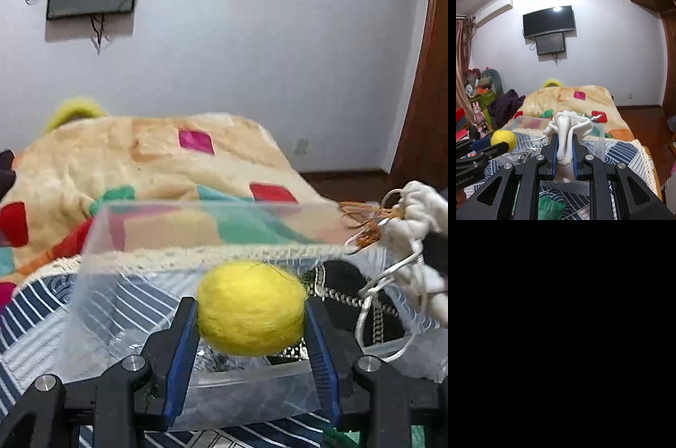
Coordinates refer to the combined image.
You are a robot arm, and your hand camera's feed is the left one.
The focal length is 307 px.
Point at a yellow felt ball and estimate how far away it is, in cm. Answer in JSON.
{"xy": [250, 307], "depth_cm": 9.7}
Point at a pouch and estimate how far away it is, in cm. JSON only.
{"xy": [427, 225], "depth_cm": 13.7}
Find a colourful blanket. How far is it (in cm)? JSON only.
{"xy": [153, 170], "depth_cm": 57.5}
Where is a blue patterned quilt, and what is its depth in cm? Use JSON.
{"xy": [28, 324], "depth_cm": 19.0}
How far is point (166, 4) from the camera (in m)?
1.08
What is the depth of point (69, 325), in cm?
12.3
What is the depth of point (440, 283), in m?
0.13
